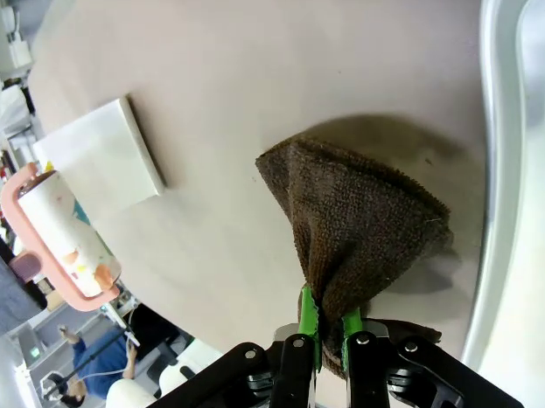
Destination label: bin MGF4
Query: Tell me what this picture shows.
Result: A gripper with green-tipped jaws holds a dark brown cloth over a light tabletop, with a flat white object and a white and pink cylindrical item nearby and a person in blue in the cluttered background.
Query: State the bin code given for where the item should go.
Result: Bin MGF4
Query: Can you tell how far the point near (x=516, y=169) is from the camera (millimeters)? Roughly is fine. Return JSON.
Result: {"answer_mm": 106}
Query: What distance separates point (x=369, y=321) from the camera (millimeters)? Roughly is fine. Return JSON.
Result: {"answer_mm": 115}
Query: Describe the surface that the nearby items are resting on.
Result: They are resting on a smooth, plain, light beige-grey tabletop.
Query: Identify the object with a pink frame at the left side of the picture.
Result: It is a white cylindrical object with colourful patches, held in a pink frame or handle.
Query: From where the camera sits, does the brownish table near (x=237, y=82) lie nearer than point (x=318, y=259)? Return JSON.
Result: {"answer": false}
